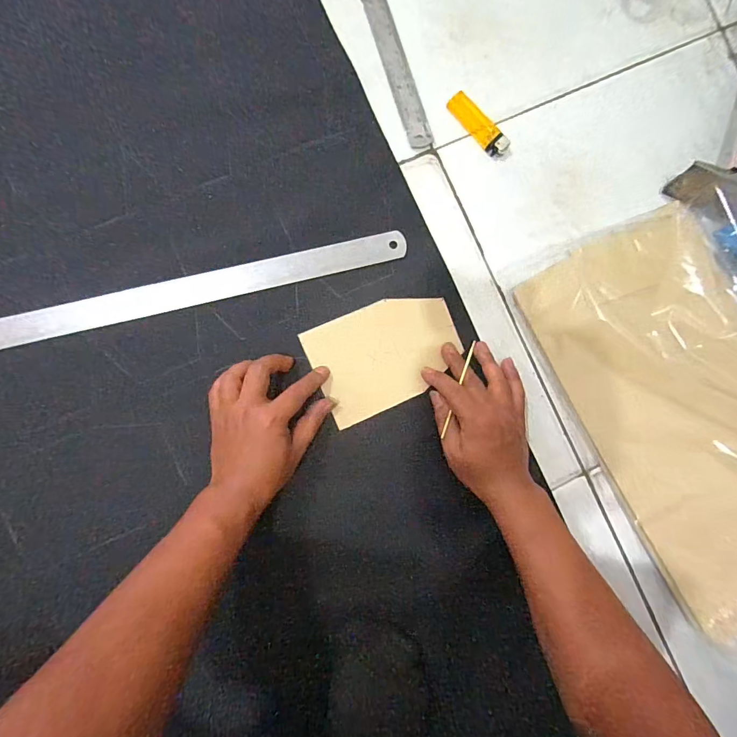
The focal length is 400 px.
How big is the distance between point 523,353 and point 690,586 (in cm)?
31.9

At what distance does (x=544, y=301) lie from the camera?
1.483 feet

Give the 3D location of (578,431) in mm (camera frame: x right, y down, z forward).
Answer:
(237, 71, 454)

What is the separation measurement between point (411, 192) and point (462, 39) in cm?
18.8

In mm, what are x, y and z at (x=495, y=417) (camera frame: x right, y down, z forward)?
(124, 48, 393)

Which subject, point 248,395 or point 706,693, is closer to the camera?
point 248,395

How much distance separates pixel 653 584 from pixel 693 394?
220 millimetres

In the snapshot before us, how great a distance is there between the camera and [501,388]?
423mm

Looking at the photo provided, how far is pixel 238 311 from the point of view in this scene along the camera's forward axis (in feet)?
1.366

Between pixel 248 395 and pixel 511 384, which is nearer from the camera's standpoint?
pixel 248 395

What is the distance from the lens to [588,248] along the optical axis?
1.481 feet

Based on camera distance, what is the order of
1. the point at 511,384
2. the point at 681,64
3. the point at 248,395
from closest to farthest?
the point at 248,395 → the point at 511,384 → the point at 681,64

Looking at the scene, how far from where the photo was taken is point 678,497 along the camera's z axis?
46.1cm

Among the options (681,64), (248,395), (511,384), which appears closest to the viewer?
(248,395)

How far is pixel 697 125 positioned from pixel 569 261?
0.244m

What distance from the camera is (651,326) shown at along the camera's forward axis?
454mm

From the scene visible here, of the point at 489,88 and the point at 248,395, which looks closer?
the point at 248,395

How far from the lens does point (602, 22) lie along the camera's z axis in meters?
0.467

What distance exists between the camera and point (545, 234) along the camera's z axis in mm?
457

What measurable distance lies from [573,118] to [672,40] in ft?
0.504

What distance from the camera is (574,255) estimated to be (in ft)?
1.477

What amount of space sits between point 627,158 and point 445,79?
23.4cm

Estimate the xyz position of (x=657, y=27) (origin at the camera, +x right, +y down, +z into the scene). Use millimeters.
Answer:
(339, -401, 473)
